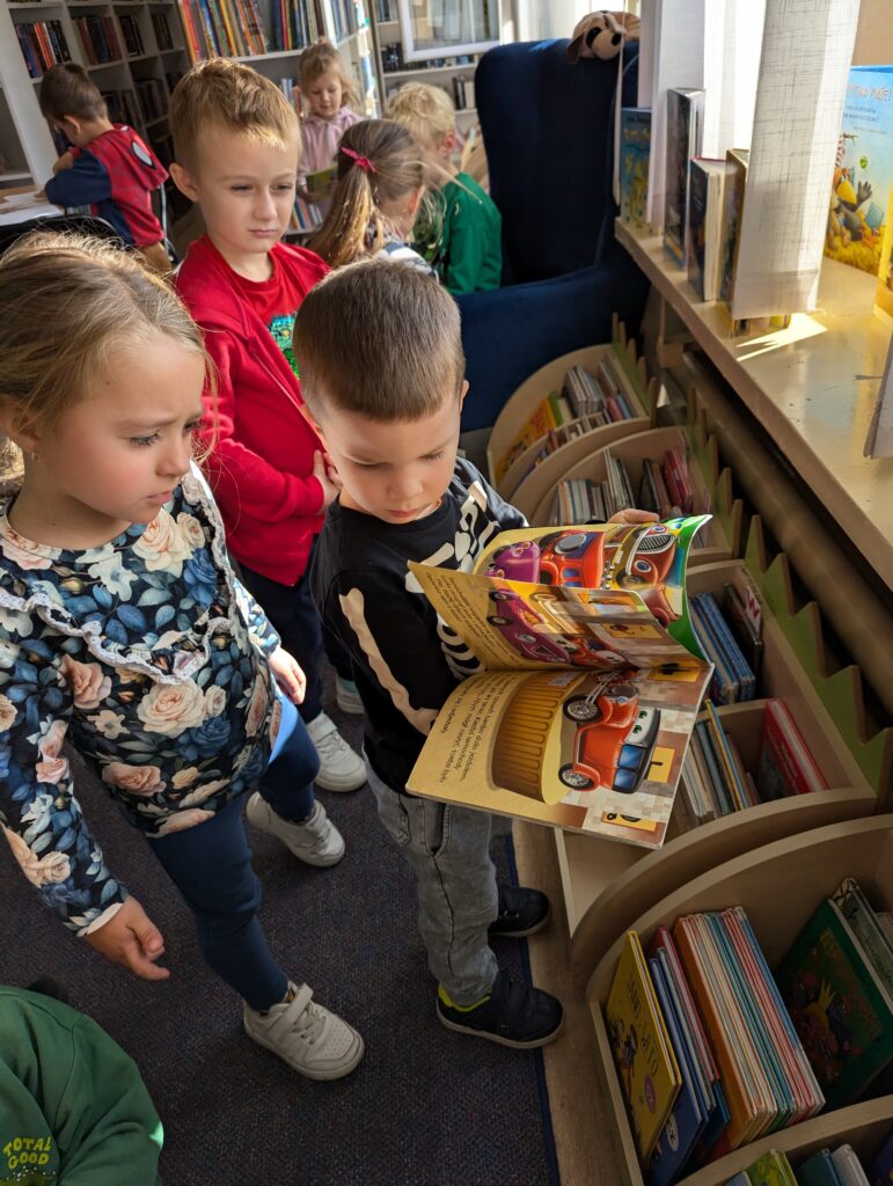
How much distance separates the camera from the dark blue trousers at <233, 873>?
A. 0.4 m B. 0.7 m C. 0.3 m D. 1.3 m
D
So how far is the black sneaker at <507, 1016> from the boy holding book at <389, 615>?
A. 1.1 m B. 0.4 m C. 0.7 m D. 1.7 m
C
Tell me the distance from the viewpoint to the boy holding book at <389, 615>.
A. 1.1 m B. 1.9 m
A
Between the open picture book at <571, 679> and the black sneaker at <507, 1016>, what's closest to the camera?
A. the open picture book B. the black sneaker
A
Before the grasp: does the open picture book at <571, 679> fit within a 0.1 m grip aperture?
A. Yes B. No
B
